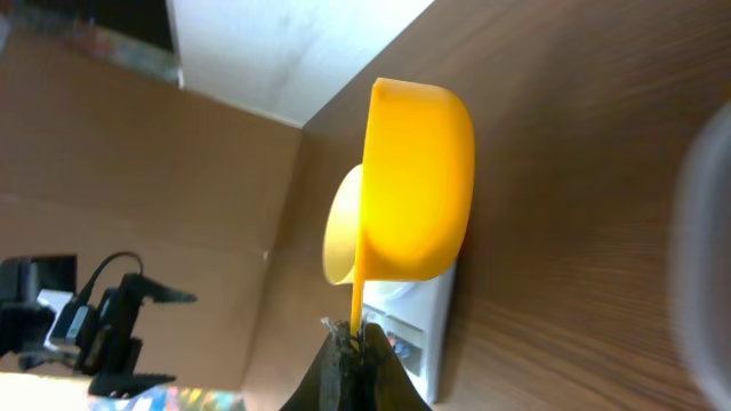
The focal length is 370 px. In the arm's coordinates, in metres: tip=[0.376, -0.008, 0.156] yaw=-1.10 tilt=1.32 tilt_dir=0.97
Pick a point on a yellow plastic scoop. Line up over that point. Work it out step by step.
Yellow plastic scoop: pixel (400, 211)
Where the gripper would land: (706, 389)
Offset right in the picture: about 0.011 m (measured parallel to the ground, though from here the point appears left of the landing spot)
Offset up in the picture: about 0.036 m
Picture right, in the arm's axes = (cos(yaw), sin(yaw)) = (cos(-1.10), sin(-1.10)) = (0.454, -0.891)
Picture up, in the arm's axes = (-sin(yaw), cos(yaw)) = (0.891, 0.454)
Move = offset right * picture right + offset up * picture up = 0.011 * (0.454, -0.891) + 0.036 * (0.891, 0.454) = (0.037, 0.007) m
Goal = tip + move = (0.376, -0.008) + (0.037, 0.007) = (0.413, -0.001) m
Length of the move = sqrt(0.037^2 + 0.007^2) = 0.038 m
Lined up already (within 0.02 m)? 0.038 >= 0.02, so no
